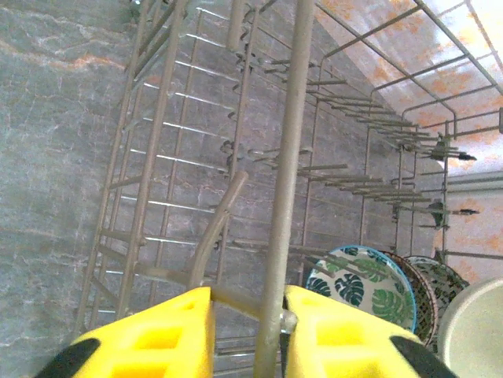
To reach the dish rack near <295, 157>, does the brown patterned bowl near <414, 287> need to go left or right, judging by the image?
[1] right [2] left
[2] left
Horizontal direction for moving the dish rack near <295, 157> to the white bowl near <476, 331>? (left/right)
[1] right [2] left
[1] right
which way from the jaws is the green leaf bowl near <357, 282> in the image, right or left?
[1] left [2] right
[2] right
Assuming the white bowl near <476, 331> stays put, should the dish rack near <295, 157> be carried down or up in the picture to reach it?
[1] down [2] up
[1] down
Considering only the image's vertical axis, to reach the dish rack near <295, 157>, which way does the brown patterned bowl near <414, 287> need to move?
[1] down [2] up
[2] up
